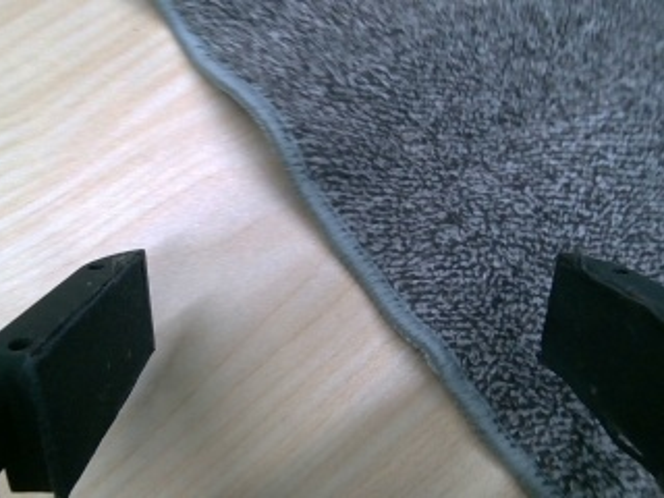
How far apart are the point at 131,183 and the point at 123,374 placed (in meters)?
0.059

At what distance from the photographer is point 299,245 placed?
0.385 ft

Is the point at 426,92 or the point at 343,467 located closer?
the point at 343,467

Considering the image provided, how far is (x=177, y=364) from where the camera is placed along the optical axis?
10.6 cm

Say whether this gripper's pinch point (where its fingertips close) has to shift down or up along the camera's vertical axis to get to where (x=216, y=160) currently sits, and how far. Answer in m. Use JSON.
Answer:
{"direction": "up", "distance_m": 0.032}

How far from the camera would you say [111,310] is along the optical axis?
0.244ft

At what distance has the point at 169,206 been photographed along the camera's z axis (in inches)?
4.63

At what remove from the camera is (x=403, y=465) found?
0.104 meters

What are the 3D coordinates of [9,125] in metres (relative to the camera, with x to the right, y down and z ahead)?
(-0.091, -0.035, 0.121)

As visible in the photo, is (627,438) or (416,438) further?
(416,438)

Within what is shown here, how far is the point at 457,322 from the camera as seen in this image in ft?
0.374

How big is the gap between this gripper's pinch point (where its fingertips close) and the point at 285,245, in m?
0.018

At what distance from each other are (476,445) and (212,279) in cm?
7.5

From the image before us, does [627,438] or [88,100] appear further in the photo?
[88,100]

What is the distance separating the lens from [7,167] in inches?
4.61

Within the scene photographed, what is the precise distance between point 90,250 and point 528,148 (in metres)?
0.122

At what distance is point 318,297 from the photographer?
114 millimetres

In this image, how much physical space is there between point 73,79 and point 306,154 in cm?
7.2

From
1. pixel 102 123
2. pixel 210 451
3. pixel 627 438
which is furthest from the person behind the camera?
pixel 102 123

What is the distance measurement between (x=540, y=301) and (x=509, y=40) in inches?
3.31

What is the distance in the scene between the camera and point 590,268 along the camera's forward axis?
0.084m

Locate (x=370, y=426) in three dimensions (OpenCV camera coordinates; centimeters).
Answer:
(0.9, 4.1, 10.6)

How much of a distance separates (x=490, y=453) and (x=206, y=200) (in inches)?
3.69

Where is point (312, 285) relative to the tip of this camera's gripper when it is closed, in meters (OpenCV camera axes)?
(-0.008, 0.002, 0.001)

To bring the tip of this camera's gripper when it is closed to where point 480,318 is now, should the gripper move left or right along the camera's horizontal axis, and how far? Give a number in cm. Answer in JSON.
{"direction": "right", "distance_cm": 3.4}

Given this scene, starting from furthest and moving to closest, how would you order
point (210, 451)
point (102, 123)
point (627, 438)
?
point (102, 123) → point (210, 451) → point (627, 438)

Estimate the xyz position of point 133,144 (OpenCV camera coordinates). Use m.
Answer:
(-0.055, -0.029, 0.122)
